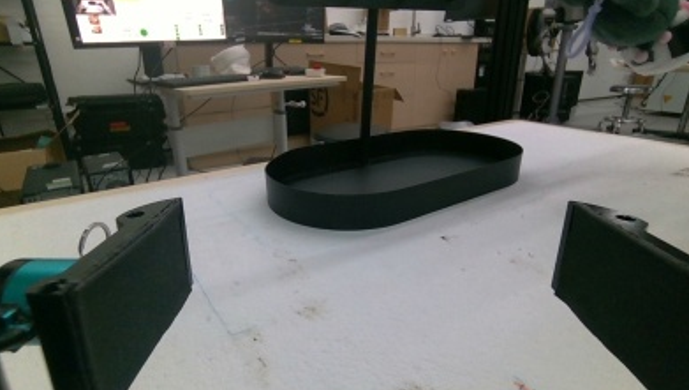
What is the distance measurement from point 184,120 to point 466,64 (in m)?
2.444

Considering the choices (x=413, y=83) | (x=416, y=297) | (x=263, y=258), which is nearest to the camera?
(x=416, y=297)

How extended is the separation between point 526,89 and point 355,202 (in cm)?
377.4

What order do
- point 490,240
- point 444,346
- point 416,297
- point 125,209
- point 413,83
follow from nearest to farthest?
point 444,346
point 416,297
point 490,240
point 125,209
point 413,83

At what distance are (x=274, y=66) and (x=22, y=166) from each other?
1353mm

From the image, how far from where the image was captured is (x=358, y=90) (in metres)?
2.181

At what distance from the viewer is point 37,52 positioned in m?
1.640

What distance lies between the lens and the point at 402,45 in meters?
2.981

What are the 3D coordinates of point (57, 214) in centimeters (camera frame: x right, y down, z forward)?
(-25.6, 1.7, 33.1)

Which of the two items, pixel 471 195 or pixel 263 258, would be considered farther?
pixel 471 195

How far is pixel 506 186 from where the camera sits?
0.391 meters

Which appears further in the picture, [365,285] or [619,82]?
[619,82]

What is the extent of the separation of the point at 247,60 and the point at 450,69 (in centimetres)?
213.6

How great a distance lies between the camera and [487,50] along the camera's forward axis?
11.505 ft

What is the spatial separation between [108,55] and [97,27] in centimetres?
131.9

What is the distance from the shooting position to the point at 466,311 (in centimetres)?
21.1

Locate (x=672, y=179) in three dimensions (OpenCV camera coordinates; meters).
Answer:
(0.352, -0.017, 0.418)

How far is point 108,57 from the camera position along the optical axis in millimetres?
2451

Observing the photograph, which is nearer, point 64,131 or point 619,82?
point 64,131

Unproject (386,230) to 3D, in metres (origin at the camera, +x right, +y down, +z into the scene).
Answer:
(0.033, 0.028, 0.303)

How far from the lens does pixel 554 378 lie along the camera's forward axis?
0.555 ft

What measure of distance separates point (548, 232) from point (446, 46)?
3.276m

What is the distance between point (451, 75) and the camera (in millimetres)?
3369
